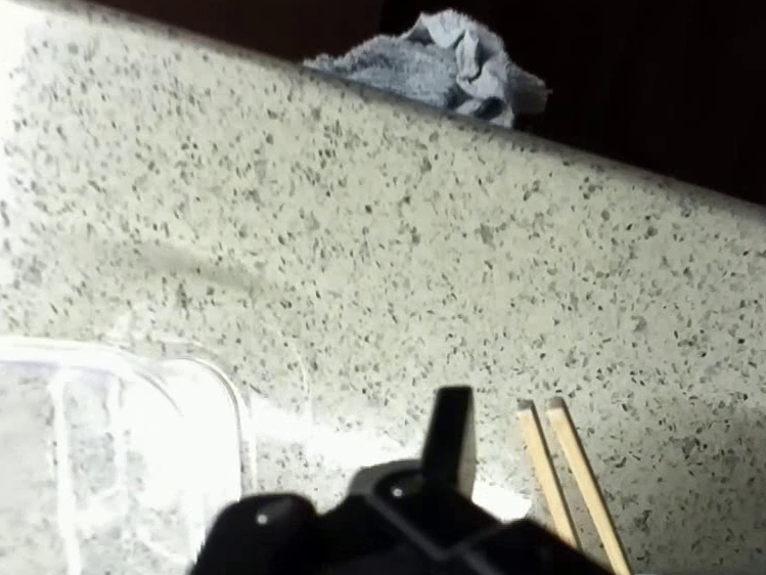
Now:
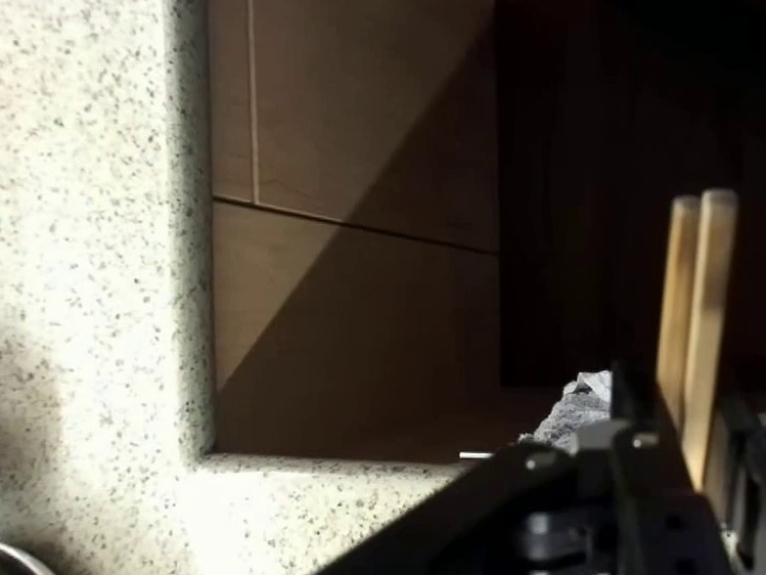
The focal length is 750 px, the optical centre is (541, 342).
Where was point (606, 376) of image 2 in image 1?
[455, 21]
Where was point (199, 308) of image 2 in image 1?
out of view
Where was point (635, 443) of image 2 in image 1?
on the gripper
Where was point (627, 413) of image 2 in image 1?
on the gripper
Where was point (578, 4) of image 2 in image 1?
out of view
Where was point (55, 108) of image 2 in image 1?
out of view
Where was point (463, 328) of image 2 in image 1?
[328, 9]
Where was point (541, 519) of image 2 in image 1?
on the gripper
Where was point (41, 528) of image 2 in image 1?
out of view
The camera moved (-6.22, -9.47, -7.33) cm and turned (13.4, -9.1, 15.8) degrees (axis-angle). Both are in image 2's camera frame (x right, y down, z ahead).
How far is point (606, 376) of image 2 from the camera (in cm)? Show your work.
Same point in image 1: (455, 21)
Lens distortion: small
Without the rotation = (455, 21) rotated by (-13.4, 9.1, -15.8) degrees = (521, 230)
Shift in y = 230 - 376 = -146 px
Pixels from centre = 230 - 342 = -112 px
Depth = (focal length × move down - pixels from centre × move ahead) / shift = (750 × (-9.47) - (-112) × (-7.33)) / (-146) = (-7102.5 - 820.96) / (-146) = -7923.46 / (-146) = 54.3 cm
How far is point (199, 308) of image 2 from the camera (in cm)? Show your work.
Same point in image 1: out of view, so can't triangulate
Depth ≈ 51.4 cm
